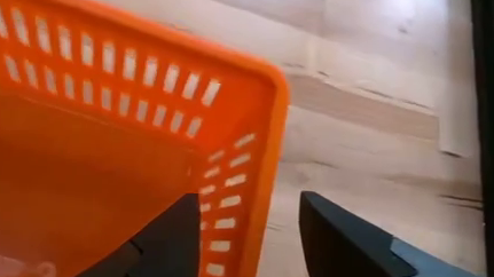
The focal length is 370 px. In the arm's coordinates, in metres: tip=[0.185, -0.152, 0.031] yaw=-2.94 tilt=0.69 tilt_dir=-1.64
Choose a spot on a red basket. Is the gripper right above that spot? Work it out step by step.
Red basket: at (18, 167)
Spot straight below the gripper: (256, 206)
Error right in the picture: about -0.079 m
Error up in the picture: about 0.017 m
Picture right, in the arm's axes = (cos(yaw), sin(yaw)) = (cos(-2.94), sin(-2.94)) = (-0.980, -0.200)
Picture up, in the arm's axes = (-sin(yaw), cos(yaw)) = (0.200, -0.980)
Move = error right * picture right + error up * picture up = -0.079 * (-0.980, -0.200) + 0.017 * (0.200, -0.980) = (0.081, -0.001) m
New position = tip + move = (0.185, -0.152) + (0.081, -0.001) = (0.266, -0.153) m
Length of the move = sqrt(0.081^2 + (-0.001)^2) = 0.081 m
Lined up (within 0.02 m)? 0.081 >= 0.02, so no
